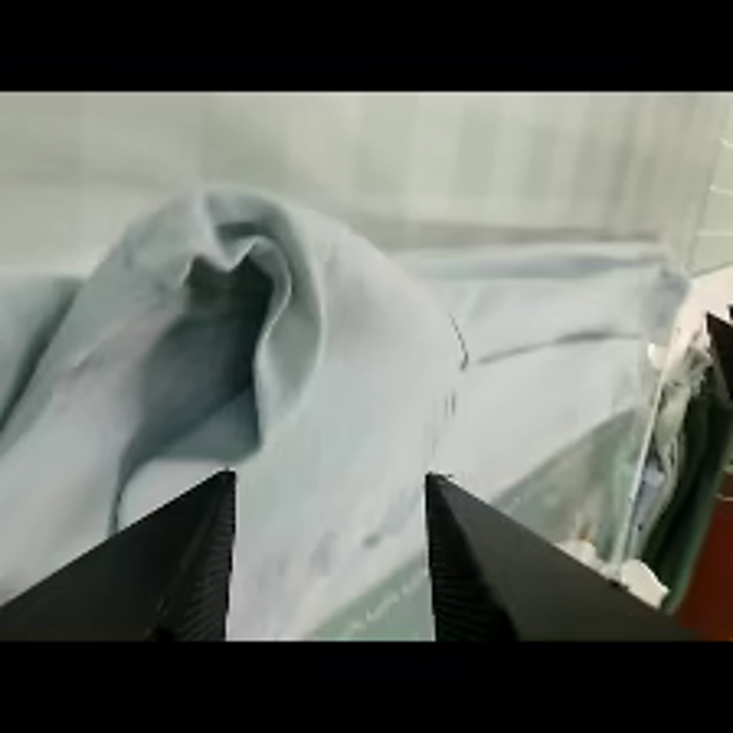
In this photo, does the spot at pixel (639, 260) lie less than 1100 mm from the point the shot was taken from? yep
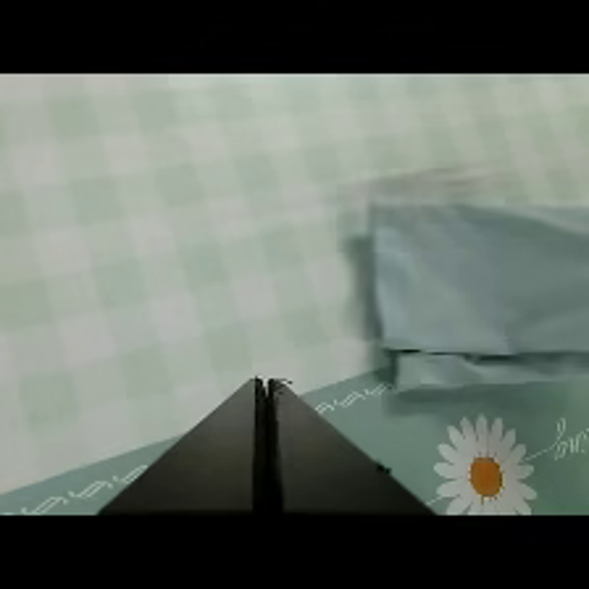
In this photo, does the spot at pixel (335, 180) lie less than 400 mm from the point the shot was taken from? nope
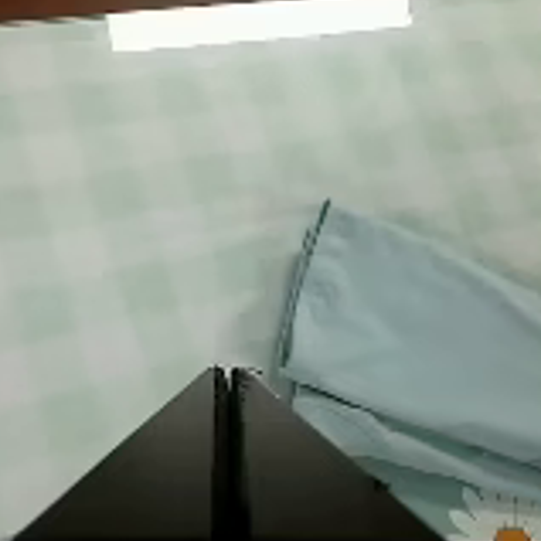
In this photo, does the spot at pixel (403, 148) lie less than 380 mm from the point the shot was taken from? nope
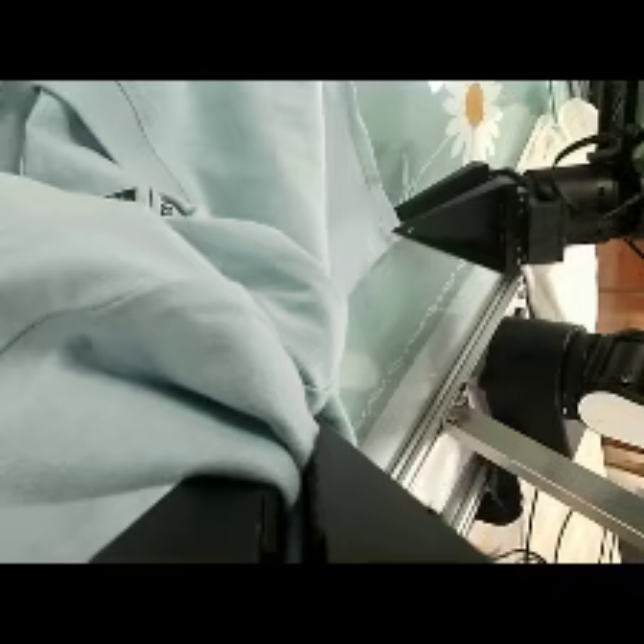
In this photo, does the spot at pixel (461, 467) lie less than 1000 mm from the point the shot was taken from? yep
